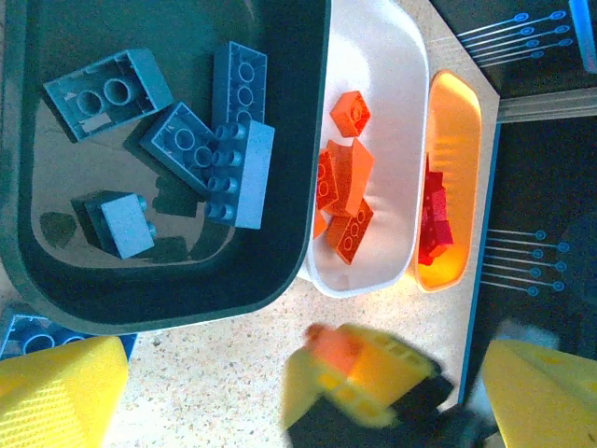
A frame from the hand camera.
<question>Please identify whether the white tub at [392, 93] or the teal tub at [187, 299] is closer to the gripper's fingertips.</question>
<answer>teal tub</answer>
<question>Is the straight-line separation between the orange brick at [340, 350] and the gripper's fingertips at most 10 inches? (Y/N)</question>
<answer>Y</answer>
